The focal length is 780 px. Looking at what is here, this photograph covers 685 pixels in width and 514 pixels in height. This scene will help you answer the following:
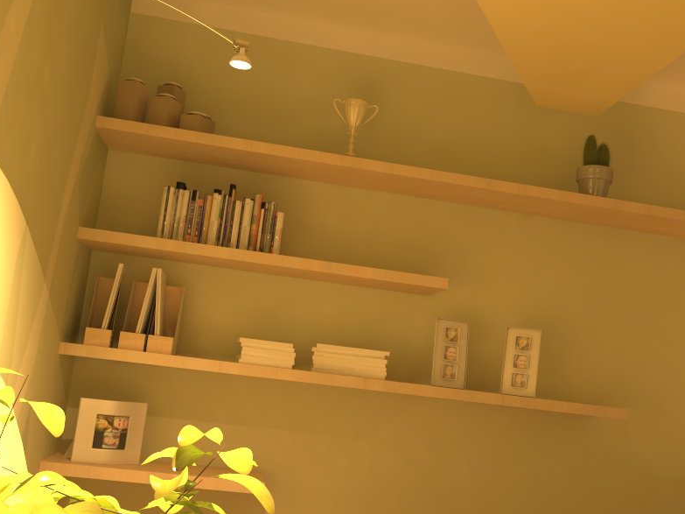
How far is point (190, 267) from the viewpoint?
3040 mm

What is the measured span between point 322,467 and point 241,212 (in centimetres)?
104

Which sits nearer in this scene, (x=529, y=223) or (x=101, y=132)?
(x=101, y=132)

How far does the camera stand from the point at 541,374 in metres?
3.19

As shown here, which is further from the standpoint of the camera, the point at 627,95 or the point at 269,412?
the point at 627,95

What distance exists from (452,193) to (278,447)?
121cm

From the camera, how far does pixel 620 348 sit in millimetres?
3250

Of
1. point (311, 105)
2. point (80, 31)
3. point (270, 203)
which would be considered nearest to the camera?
point (80, 31)

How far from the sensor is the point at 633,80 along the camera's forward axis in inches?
111

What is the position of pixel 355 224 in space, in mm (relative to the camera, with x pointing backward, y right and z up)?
(-3157, 54, 131)

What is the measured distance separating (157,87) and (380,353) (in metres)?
1.38

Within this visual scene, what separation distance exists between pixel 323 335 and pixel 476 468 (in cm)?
82

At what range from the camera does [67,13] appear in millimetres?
2208

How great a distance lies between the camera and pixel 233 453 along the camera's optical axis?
3.01 ft

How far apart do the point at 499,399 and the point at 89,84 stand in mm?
1800

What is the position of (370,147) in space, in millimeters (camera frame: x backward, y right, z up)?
(-3209, 116, 449)

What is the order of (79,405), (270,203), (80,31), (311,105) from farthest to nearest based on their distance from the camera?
1. (311,105)
2. (270,203)
3. (79,405)
4. (80,31)

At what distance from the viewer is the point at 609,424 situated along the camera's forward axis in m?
3.20

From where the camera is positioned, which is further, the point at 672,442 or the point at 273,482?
the point at 672,442

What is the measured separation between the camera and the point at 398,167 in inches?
114

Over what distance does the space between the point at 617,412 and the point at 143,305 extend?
180 centimetres

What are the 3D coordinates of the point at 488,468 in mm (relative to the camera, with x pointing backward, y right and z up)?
(-3101, 591, -857)

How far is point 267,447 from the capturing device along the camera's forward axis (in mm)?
2990
